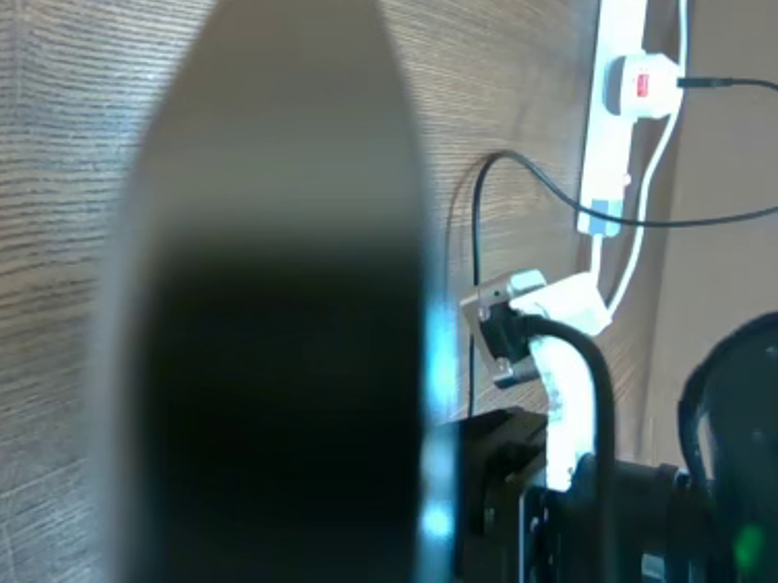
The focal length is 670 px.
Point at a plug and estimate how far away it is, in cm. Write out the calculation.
Pixel: (648, 96)
Edges: (617, 86), (679, 86)
Apparent size = 679 - 617 = 62 px
Real size ≈ 4.5 cm
Depth = focal length · real size / apparent size = 670 · 4.5 / 62 = 48.6 cm
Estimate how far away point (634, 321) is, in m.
0.77
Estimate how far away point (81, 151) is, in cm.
18.7
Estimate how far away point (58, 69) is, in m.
0.18
